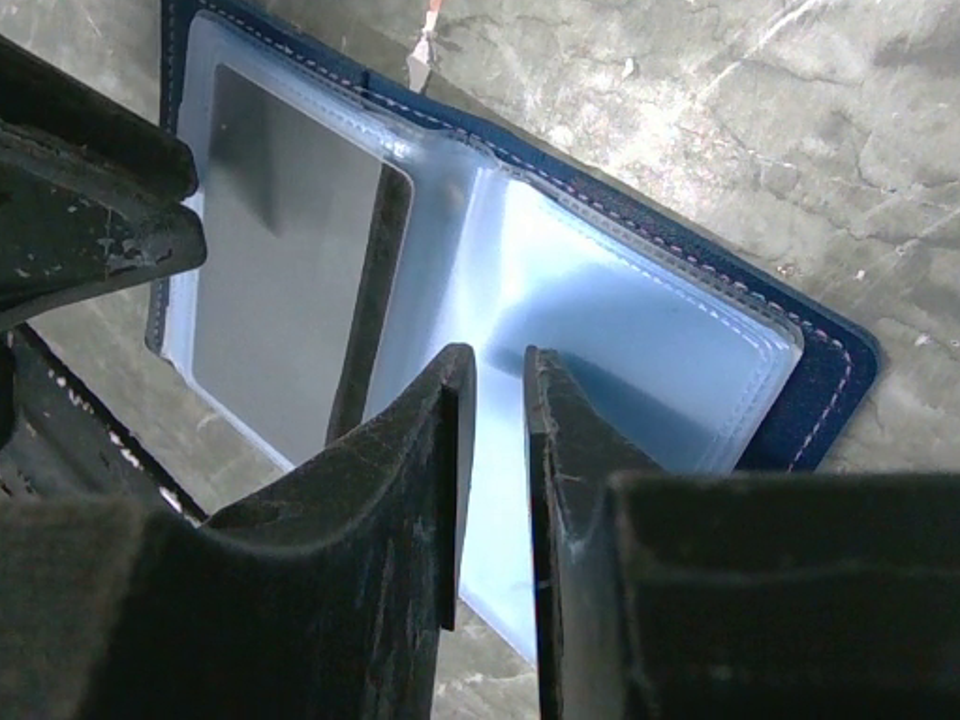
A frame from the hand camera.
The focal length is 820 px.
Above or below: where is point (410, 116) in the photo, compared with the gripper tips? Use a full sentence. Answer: Point (410, 116) appears above the gripper tips in the photo.
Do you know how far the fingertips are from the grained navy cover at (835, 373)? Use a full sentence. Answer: The grained navy cover at (835, 373) is located 5.8 cm from the end effector's fingertips.
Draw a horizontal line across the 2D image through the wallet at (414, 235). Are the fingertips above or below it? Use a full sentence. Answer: The fingertips appear below the wallet at (414, 235) in the 2D image.
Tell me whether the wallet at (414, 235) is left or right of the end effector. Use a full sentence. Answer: In this image, the wallet at (414, 235) sits on the gripper's left.
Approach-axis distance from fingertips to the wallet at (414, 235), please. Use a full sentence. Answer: In the gripper's forward direction, the gap from the tips to the wallet at (414, 235) measures 2.2 cm.
